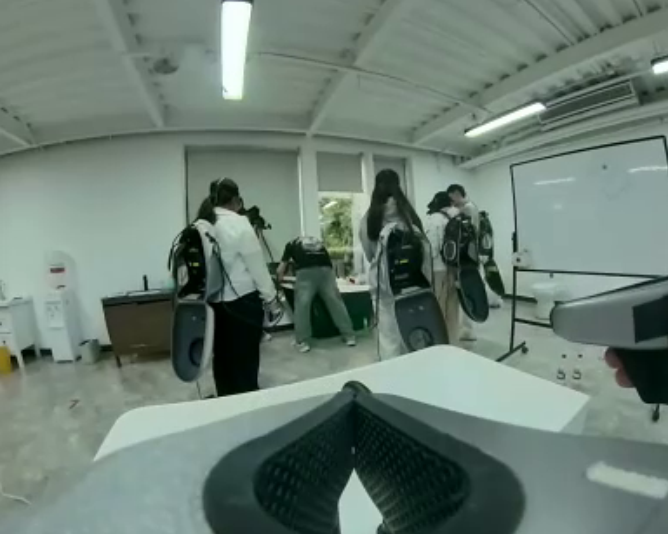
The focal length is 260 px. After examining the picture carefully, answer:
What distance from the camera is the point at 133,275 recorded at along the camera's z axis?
8.885 ft

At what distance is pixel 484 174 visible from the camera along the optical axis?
4239 mm

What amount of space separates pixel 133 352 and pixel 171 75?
2.742 metres

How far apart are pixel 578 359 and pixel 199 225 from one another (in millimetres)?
2788

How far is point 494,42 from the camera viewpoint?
166.4cm

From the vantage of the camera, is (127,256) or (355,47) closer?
(355,47)

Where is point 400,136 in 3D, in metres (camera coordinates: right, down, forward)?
(1.011, -2.016, 3.744)

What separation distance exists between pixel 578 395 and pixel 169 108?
399.7cm

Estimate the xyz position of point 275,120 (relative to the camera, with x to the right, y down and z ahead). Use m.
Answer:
(-0.749, -1.847, 3.075)

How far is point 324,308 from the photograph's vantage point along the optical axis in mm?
2968

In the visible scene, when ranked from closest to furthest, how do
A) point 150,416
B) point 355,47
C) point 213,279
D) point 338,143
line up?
1. point 150,416
2. point 213,279
3. point 355,47
4. point 338,143

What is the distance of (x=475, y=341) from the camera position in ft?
8.111

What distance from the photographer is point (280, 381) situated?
205.7 cm

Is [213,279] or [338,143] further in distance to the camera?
[338,143]

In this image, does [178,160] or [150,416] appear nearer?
[150,416]

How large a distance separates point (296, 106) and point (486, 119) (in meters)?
2.457

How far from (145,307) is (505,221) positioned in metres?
5.196

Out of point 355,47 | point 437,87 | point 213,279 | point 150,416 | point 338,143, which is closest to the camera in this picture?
point 150,416

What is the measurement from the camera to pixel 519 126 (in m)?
3.184

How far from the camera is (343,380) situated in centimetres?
100.4

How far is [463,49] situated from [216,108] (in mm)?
2696

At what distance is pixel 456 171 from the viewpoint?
4411 millimetres

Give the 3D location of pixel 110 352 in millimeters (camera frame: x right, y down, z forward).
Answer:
(-2675, 1000, 2563)
